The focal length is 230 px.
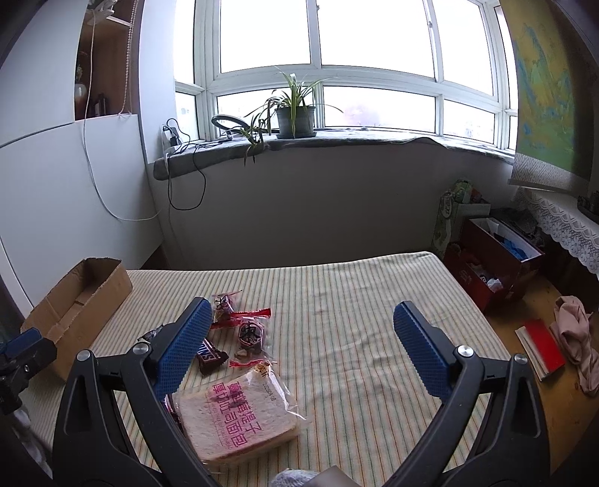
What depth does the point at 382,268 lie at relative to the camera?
388mm

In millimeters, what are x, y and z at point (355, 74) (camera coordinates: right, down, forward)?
(345, -1025, 1172)

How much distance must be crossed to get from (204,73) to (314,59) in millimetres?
703

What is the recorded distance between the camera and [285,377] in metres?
0.23

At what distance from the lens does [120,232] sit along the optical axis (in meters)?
0.56

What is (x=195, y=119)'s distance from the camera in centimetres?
121.4

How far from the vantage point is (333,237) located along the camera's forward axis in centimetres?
81.7

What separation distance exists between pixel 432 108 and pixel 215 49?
1.53 meters

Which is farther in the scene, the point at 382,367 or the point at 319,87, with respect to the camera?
the point at 319,87

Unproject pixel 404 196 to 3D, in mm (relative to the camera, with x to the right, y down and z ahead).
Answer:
(371, -145, 761)

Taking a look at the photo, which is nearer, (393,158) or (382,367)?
(382,367)

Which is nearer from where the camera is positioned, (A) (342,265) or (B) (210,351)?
(B) (210,351)

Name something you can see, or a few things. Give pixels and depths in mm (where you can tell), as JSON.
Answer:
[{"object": "cardboard box", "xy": [79, 304]}, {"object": "potted green plant", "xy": [296, 112], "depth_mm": 676}, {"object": "bread slice", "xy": [240, 416], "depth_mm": 150}, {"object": "grey windowsill", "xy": [374, 137], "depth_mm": 712}]

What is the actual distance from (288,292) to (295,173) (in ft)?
1.51

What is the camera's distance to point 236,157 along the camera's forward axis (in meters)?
0.69

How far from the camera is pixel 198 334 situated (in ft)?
0.30

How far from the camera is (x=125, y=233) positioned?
58.8 cm

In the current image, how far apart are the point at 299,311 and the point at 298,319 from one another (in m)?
0.02
